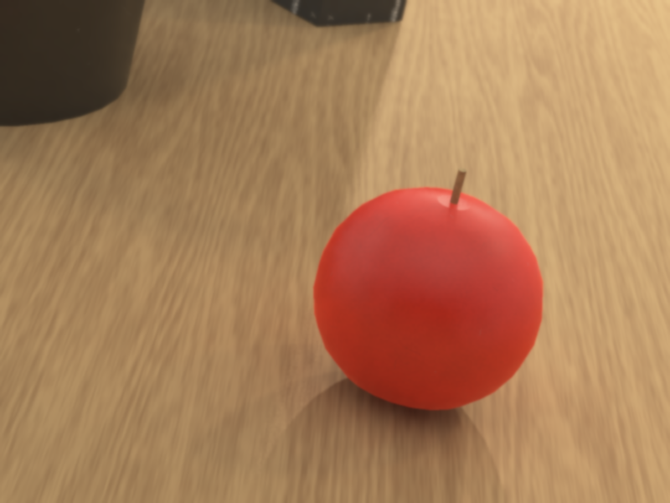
Which is nearer to the camera, would you say: point x=440, y=185 or point x=527, y=318?
=> Point x=527, y=318.
Can you measure point x=433, y=353 to point x=418, y=339?
=> 0.6 centimetres.
Estimate how far from the lens point x=433, y=353 is.
=> 50.5 centimetres.
Now find how far point x=527, y=318 is from point x=440, y=185.
=> 19.1 centimetres.
From where this photo was taken, how far away is point x=29, y=409?
=> 49.0 centimetres.
Point x=342, y=396 and point x=29, y=409: distance?
=> 9.5 centimetres.
If I'm looking through this camera, how far away is point x=366, y=334?
=> 50.9 centimetres.
In this picture, how far from the camera is point x=342, y=396?
=> 53.5 centimetres.
